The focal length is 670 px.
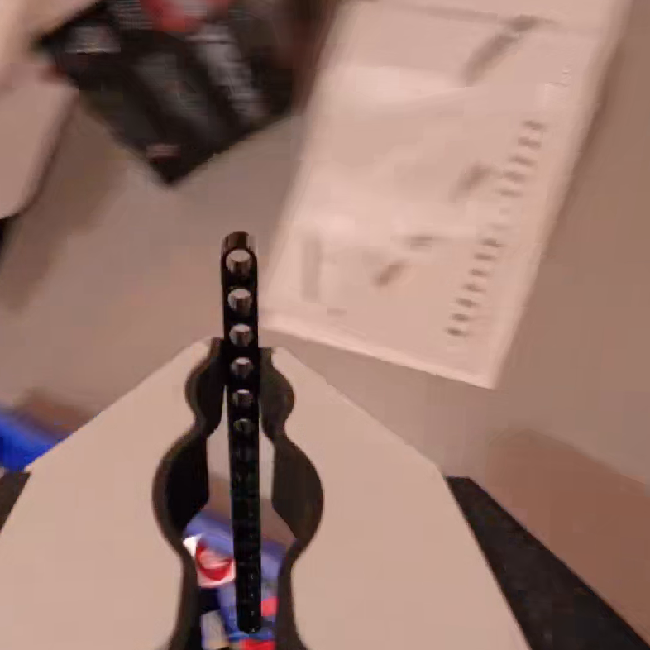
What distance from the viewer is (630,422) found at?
337mm

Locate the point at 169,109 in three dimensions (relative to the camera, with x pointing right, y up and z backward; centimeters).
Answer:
(-8.4, 10.9, -35.9)

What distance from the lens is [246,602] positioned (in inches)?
6.11

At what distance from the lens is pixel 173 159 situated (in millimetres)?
394

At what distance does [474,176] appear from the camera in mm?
364

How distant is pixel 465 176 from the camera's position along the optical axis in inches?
14.40

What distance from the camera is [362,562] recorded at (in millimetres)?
80

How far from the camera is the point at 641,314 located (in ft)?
1.14

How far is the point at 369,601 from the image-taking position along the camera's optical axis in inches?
2.93

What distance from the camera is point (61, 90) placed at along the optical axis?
17.58 inches
